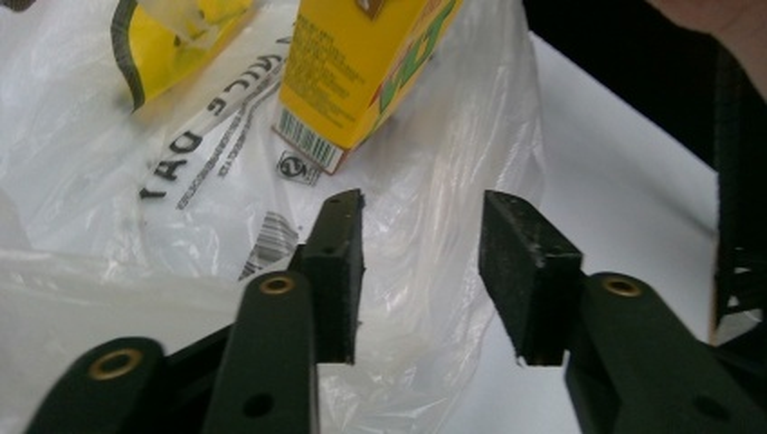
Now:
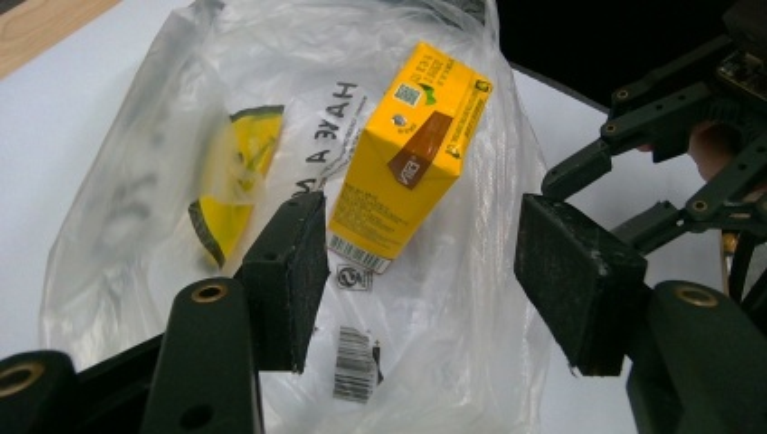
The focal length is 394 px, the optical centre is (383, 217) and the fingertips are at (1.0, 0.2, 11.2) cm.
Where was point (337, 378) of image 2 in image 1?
[247, 267]
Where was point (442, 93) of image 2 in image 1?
out of view
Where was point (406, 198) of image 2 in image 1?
[365, 38]
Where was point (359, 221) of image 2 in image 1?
[310, 80]
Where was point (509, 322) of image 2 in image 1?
[459, 243]
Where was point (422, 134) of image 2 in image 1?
out of view
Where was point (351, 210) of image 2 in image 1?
[303, 62]
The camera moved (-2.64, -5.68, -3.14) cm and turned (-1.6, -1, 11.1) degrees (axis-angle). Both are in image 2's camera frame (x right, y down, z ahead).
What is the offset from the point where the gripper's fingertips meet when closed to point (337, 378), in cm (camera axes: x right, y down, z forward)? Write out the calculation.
In image 1: (247, 267)
Lens distortion: small
Without the rotation = (247, 267) rotated by (1.6, 1, -11.1) degrees = (266, 280)
Shift in y = 280 - 378 = -98 px
Pixels from centre = 280 - 217 = 63 px
Depth = (focal length * move down - pixels from centre * move ahead) / shift = (394 * (-5.68) - 63 * (-3.14)) / (-98) = (-2237.92 - (-197.82)) / (-98) = -2040.1 / (-98) = 20.8 cm
Right of the camera = (x - centre x) * depth / focal length = (337 - 383) * 20.8 / 394 = -2.4 cm
Down from the camera = (y - centre y) * depth / focal length = (378 - 217) * 20.8 / 394 = 8.5 cm
From the fingertips = (right, down, depth) - fingertips = (-2.4, 8.5, 20.8) - (1.0, 0.2, 11.2) = (-3.4, 8.3, 9.6) cm
Would closing now pinch that exact spot? no
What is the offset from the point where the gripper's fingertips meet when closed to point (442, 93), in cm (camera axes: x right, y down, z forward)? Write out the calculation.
In image 1: out of view, so can't triangulate
Estimated depth: about 16.2 cm
Right of the camera = (x - centre x) * depth / focal length = (442 - 383) * 16.2 / 394 = 2.4 cm
Down from the camera = (y - centre y) * depth / focal length = (93 - 217) * 16.2 / 394 = -5.1 cm
From the fingertips = (right, down, depth) - fingertips = (2.4, -5.1, 16.2) - (1.0, 0.2, 11.2) = (1.4, -5.3, 5.0) cm
Would closing now pinch that exact spot? no
